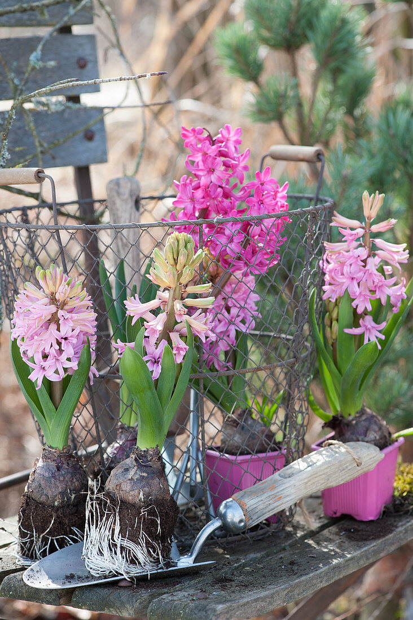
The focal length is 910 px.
- the pink plastic flower pot at column 363, row 487 width (real): 83mm
- the pale pink hyacinth bloom at column 365, row 267 width (real): 69mm
- the dark soil clump at column 48, row 526 width (real): 53mm
- the pale pink hyacinth bloom at column 365, row 267 observed depth: 758mm
- shallower of the metal trowel blade at column 79, row 574 and the pink plastic flower pot at column 363, row 487: the metal trowel blade
- length estimate for the garden trowel at column 227, row 514: 284mm
